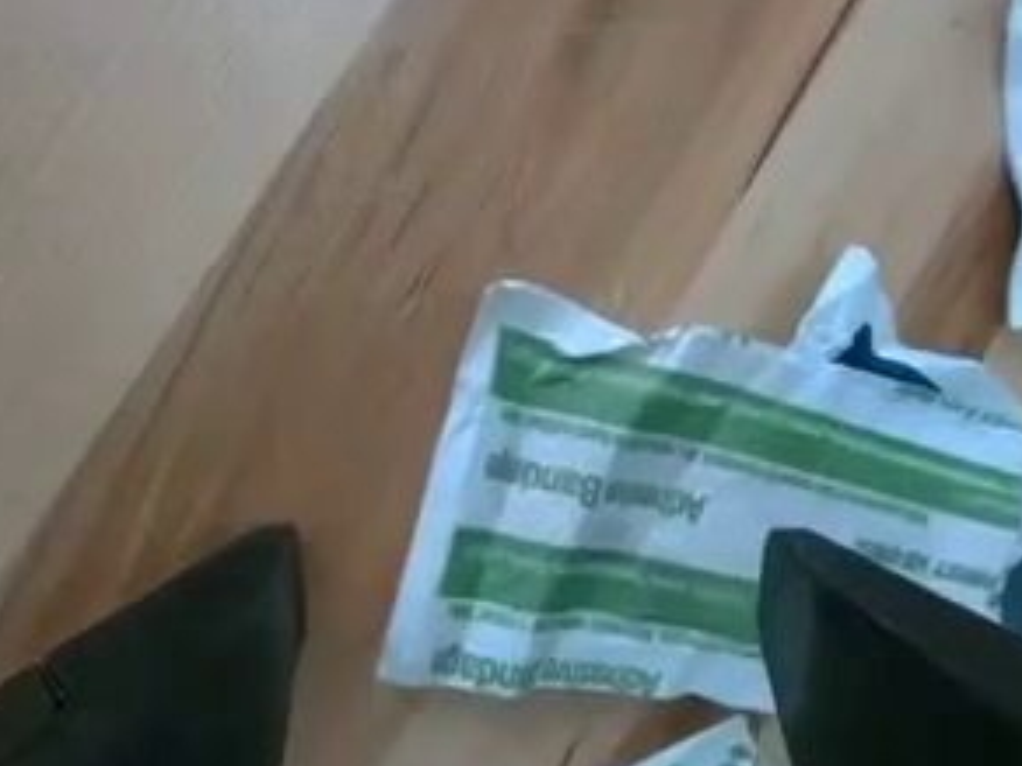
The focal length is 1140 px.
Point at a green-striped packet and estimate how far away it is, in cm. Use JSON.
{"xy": [638, 445], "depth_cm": 10.6}
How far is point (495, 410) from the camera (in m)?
0.102
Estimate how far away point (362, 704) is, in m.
0.104
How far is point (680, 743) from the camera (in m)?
0.119
